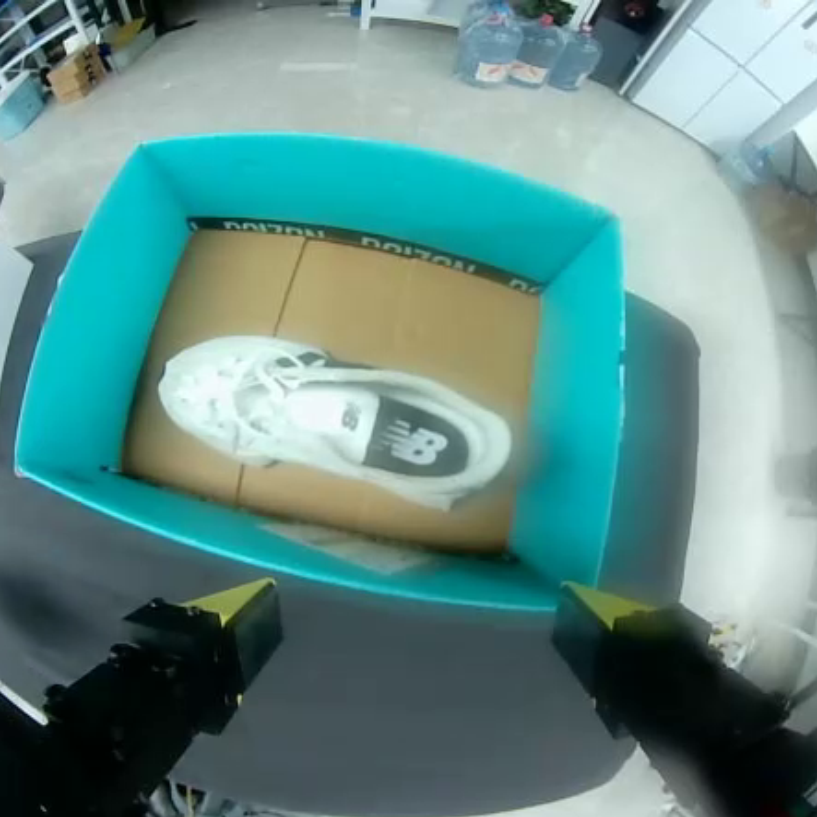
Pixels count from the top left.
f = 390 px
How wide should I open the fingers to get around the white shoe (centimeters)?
7.2 cm.

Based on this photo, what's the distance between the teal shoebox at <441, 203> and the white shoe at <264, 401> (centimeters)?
20.8 cm.

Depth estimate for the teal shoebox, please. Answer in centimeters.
27.2 cm.

